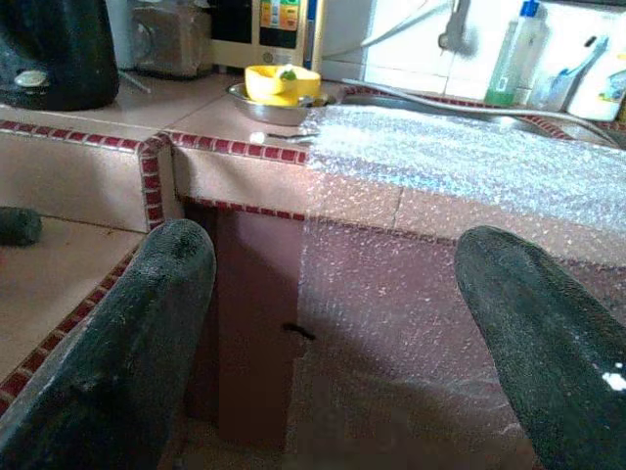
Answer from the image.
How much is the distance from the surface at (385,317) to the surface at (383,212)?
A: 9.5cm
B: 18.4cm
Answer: B
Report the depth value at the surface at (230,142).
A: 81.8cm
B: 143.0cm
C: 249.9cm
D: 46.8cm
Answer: D
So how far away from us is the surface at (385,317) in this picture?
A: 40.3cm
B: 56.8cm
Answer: B
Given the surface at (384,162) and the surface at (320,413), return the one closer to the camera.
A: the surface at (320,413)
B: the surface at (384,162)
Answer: B
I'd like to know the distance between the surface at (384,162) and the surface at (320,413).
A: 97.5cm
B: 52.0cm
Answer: B
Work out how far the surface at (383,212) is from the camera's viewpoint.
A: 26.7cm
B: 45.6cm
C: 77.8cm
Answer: B
